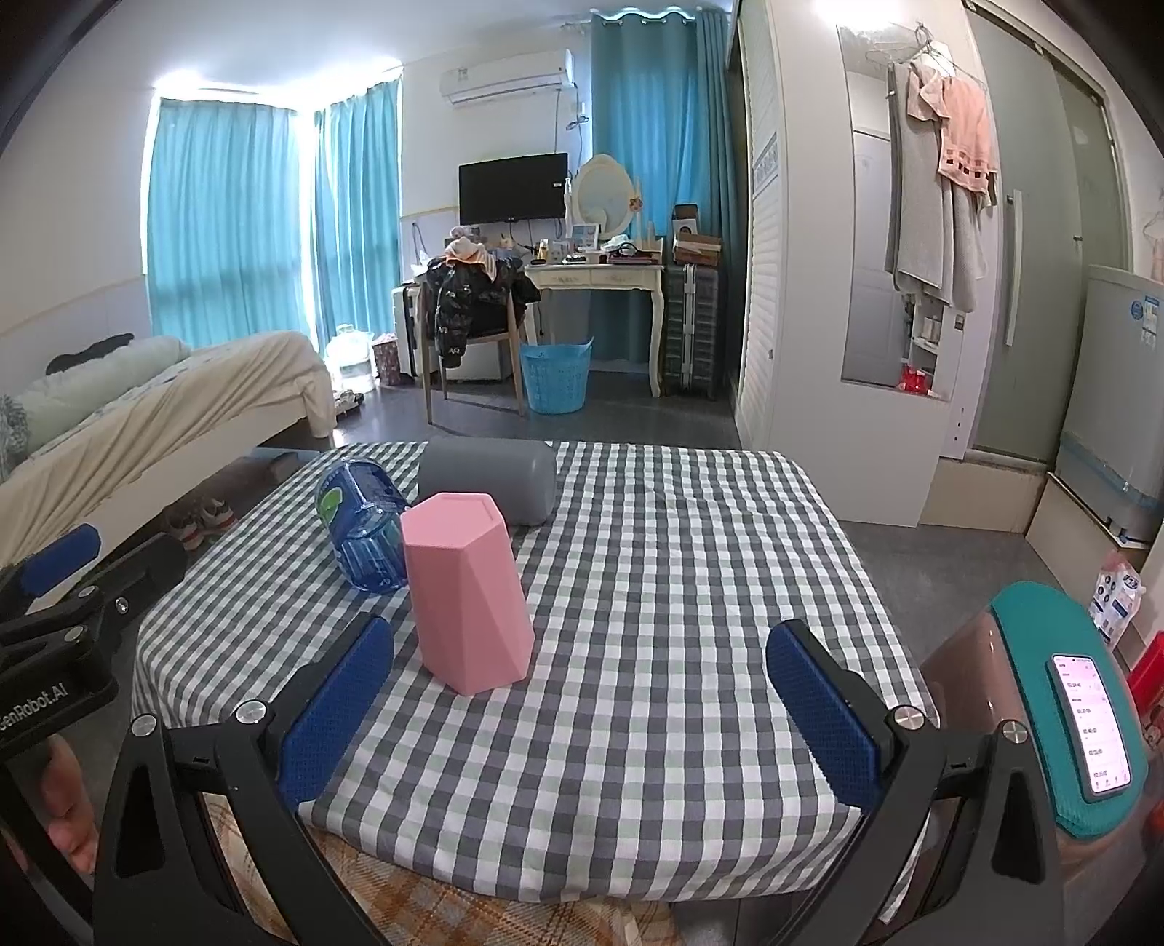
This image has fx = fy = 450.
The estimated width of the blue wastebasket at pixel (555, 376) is 0.300 m.
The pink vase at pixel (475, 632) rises 0.094 m from the table.
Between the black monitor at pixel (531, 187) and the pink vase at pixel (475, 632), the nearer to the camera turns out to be the pink vase.
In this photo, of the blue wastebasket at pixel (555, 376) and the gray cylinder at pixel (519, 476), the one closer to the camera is the gray cylinder.
